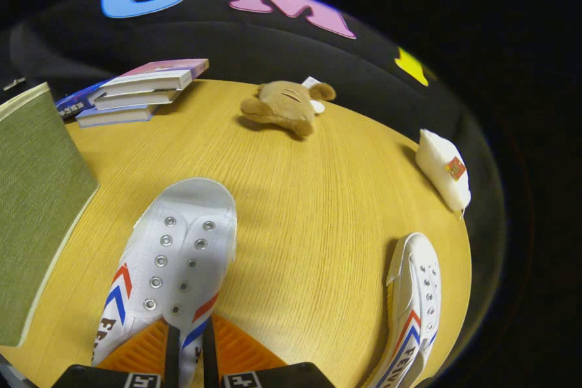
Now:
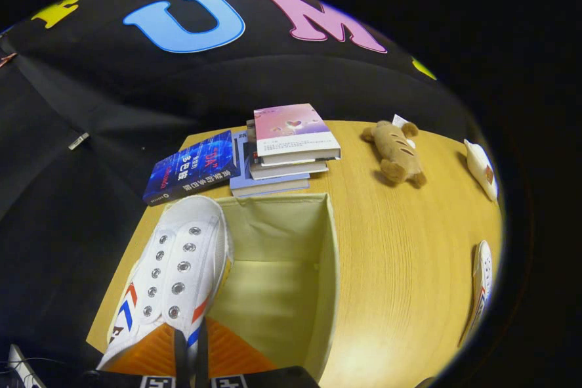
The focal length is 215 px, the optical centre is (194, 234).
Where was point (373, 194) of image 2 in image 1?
[219, 131]
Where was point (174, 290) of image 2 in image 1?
moved
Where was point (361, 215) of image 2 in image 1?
[184, 146]
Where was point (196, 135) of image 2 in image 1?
hidden
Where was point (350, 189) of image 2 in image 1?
[192, 125]
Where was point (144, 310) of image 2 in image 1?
moved
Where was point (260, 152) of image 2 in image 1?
[106, 84]
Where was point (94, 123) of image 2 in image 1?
[34, 70]
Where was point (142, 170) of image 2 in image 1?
hidden
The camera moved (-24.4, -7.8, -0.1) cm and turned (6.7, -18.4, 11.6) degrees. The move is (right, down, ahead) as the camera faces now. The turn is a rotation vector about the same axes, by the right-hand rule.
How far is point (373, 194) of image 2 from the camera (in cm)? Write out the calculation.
In image 1: (219, 131)
Lens distortion: too large to triangulate
Estimated depth ≈ 30.1 cm
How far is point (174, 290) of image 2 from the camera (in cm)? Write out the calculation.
In image 1: it moved, so can't triangulate
Estimated depth ≈ 13.7 cm
